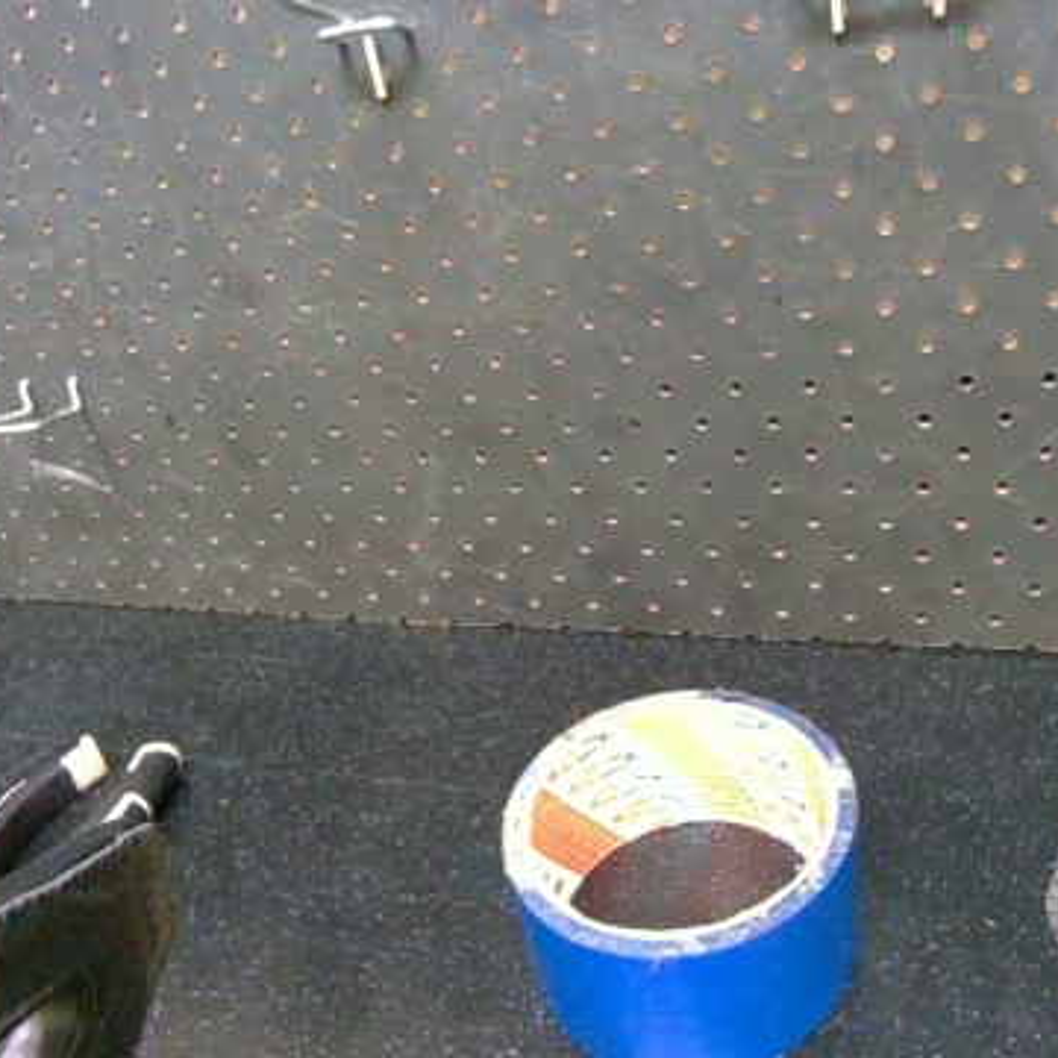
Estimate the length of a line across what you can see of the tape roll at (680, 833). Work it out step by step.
Actual size ≈ 8.3 cm
Edges: (506, 872), (856, 872)
Size in the image = 856 - 506 = 350 px
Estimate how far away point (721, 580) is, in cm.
38.2
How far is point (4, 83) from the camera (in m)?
0.380
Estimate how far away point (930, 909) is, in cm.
26.1
